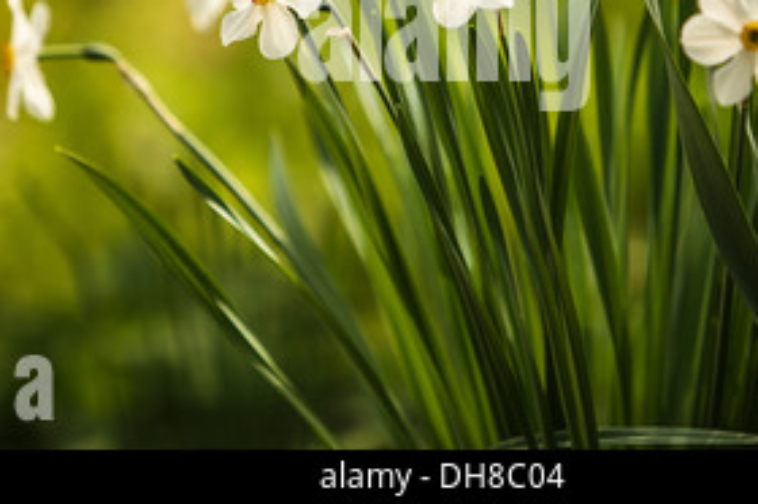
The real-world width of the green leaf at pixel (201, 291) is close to 1.0 centimetres.
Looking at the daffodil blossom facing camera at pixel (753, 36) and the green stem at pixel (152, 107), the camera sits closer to the daffodil blossom facing camera.
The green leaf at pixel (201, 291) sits 70.9 centimetres from the camera.
